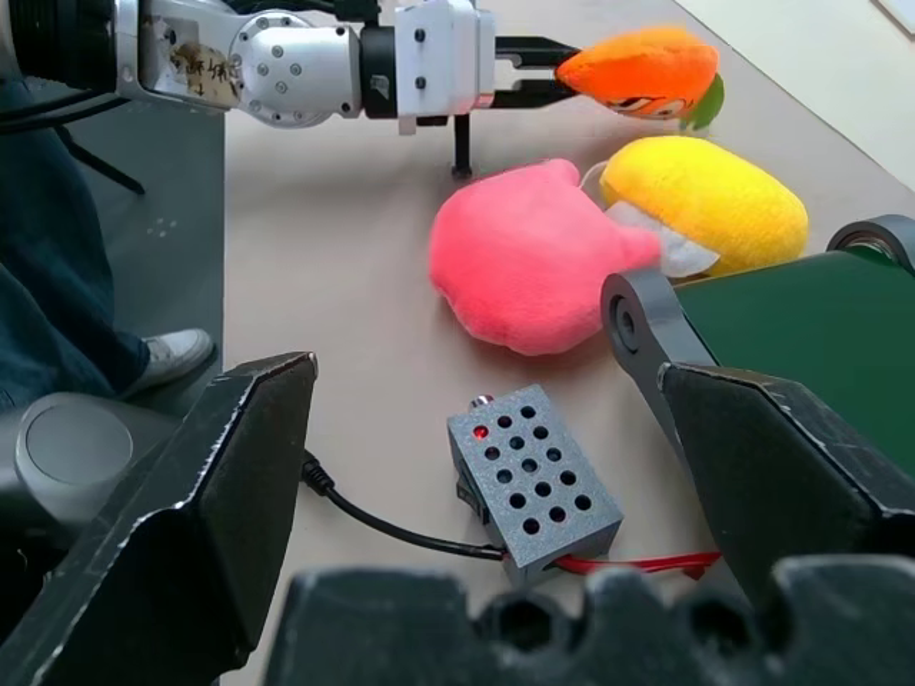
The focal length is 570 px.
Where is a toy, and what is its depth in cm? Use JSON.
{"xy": [525, 250], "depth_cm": 23.8}
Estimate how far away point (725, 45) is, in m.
0.452
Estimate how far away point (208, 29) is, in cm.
28.4
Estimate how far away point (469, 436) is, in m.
0.207
